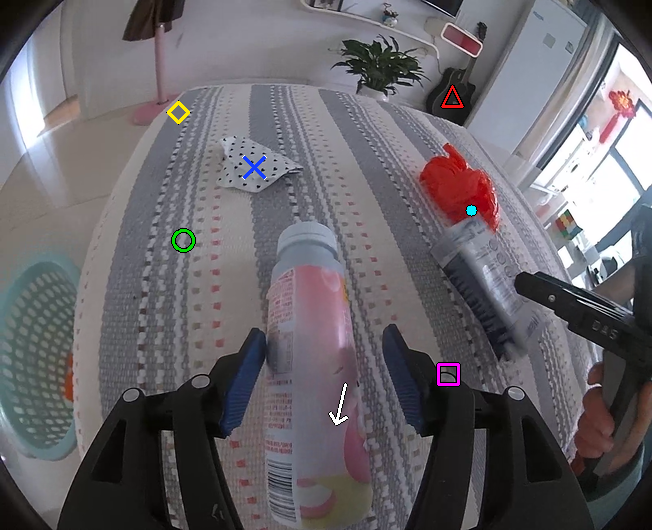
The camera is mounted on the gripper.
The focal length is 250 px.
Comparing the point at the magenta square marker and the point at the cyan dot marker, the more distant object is the point at the cyan dot marker.
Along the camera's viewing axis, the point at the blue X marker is 20.5 cm out.
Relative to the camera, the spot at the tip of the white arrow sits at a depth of 8.4 cm.
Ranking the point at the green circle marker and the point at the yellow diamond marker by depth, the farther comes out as the point at the yellow diamond marker.
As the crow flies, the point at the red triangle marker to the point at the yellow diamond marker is 197.5 cm.
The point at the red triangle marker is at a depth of 140.0 cm.
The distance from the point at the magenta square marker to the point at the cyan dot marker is 22.2 cm.
